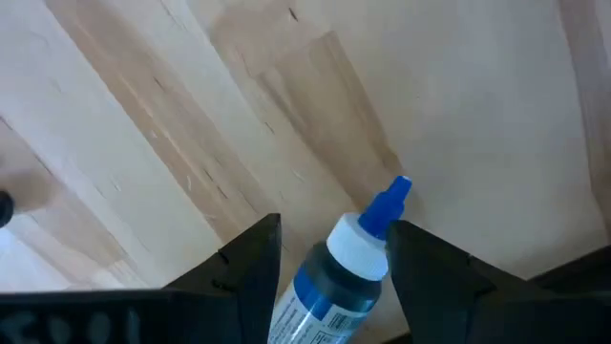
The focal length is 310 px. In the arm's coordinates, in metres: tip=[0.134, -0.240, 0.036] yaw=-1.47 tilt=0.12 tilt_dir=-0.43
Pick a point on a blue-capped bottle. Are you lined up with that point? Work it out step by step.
Blue-capped bottle: at (348, 263)
Going straight down, the gripper lands at: (325, 198)
Gap right in the image ~ 0.006 m
Gap up in the image ~ -0.017 m
Image right, in the arm's axes = (cos(yaw), sin(yaw)) = (cos(-1.47), sin(-1.47)) = (0.101, -0.995)
Image up, in the arm's axes = (-sin(yaw), cos(yaw)) = (0.995, 0.101)
Move = gap right * image right + gap up * image up = 0.006 * (0.101, -0.995) + (-0.017) * (0.995, 0.101) = (-0.016, -0.008) m
Goal = tip + move = (0.134, -0.240) + (-0.016, -0.008) = (0.118, -0.248) m
Length of the move = sqrt((-0.016)**2 + (-0.008)**2) = 0.018 m
Lined up (within 0.02 m)? 0.018 < 0.02, so yes
